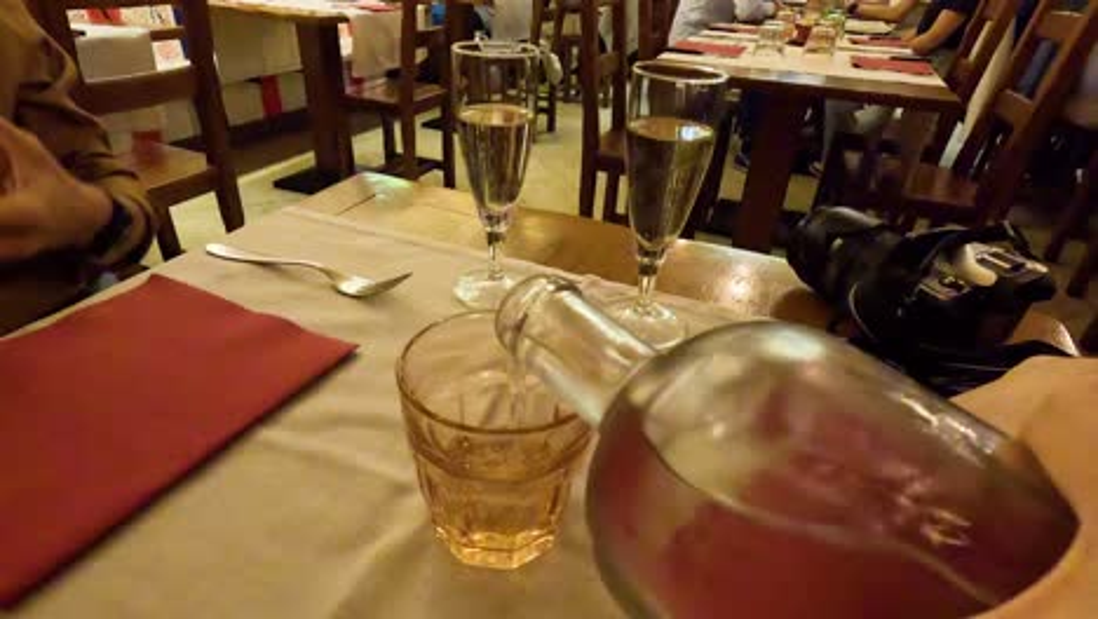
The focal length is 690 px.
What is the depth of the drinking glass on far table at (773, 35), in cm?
206.2
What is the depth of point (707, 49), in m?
2.00
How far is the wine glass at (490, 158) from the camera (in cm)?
50.7
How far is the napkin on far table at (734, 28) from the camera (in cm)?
259.7
